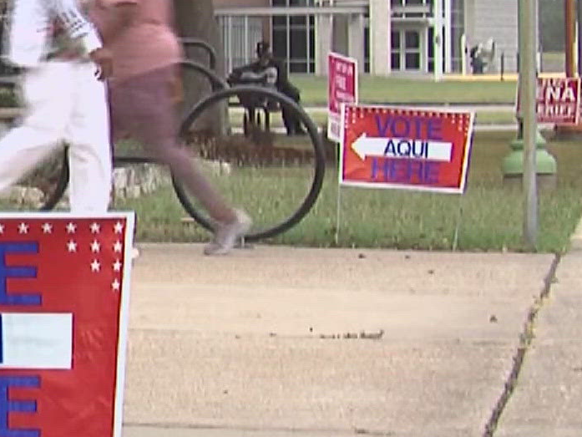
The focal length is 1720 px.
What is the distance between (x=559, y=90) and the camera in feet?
74.1

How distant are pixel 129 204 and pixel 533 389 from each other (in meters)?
5.21

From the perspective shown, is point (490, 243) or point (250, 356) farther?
point (490, 243)

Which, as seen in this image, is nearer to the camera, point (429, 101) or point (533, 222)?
point (533, 222)

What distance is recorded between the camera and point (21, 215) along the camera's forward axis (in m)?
3.93

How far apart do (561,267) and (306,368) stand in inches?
117

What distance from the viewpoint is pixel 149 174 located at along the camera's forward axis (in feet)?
40.2

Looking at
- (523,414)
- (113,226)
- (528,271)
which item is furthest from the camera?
(528,271)

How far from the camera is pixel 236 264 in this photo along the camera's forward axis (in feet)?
29.3

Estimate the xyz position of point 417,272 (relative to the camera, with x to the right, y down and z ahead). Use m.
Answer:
(0.65, 0.28, 8.88)

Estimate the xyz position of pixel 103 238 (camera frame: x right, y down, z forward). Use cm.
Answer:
(-43, 5, 394)

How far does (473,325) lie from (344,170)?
245 cm

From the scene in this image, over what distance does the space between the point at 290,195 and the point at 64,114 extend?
432cm

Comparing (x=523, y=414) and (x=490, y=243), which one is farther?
(x=490, y=243)

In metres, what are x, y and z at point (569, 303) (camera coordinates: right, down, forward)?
(1.30, 0.40, 8.09)

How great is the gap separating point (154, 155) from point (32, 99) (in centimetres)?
142

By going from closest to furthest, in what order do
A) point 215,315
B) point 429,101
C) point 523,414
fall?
point 523,414
point 215,315
point 429,101

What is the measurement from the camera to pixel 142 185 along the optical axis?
12068 mm

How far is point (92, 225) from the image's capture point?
154 inches

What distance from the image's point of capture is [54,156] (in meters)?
10.7

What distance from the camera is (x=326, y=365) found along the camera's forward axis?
6.69 meters

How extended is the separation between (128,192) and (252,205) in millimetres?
1138

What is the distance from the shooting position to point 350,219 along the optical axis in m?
10.6
